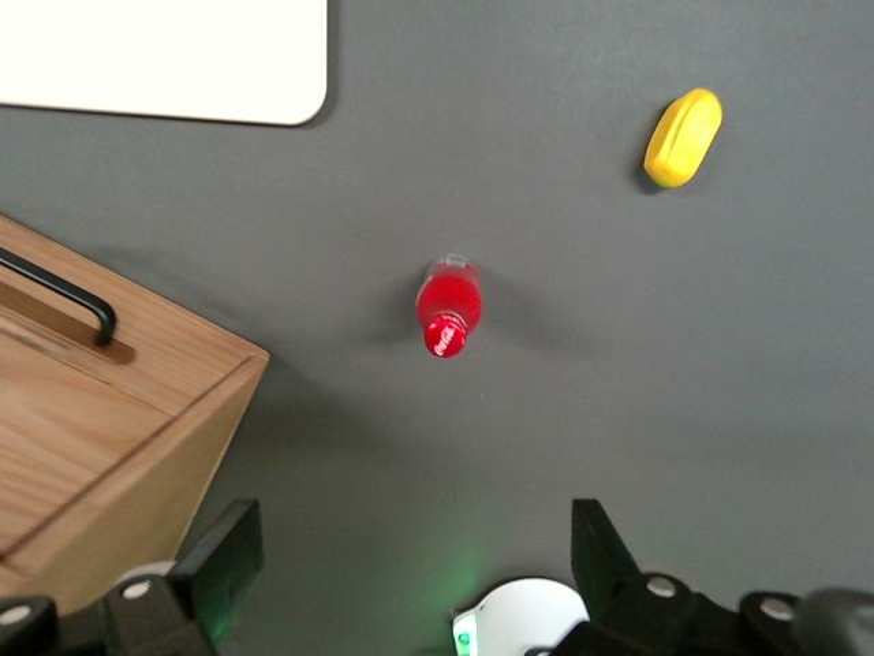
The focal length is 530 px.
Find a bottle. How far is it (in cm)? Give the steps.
Pixel: (447, 301)
Opposite edges: (417, 306), (481, 306)
Apparent span = 481 − 417 = 64 px
True span ≈ 4.9 cm
Depth = focal length × true span ÷ apparent span = 530 × 4.9 ÷ 64 = 40.6 cm
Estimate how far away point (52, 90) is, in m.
0.466
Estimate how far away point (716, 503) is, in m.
0.584
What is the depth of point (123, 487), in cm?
29.9
